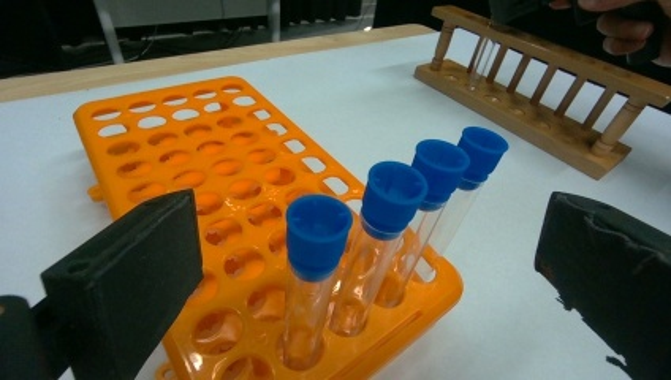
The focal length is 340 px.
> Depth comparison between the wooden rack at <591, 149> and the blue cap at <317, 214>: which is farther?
The wooden rack
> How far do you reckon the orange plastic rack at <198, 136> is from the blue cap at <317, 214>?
About 0.17 m
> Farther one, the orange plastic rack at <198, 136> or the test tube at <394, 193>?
The orange plastic rack
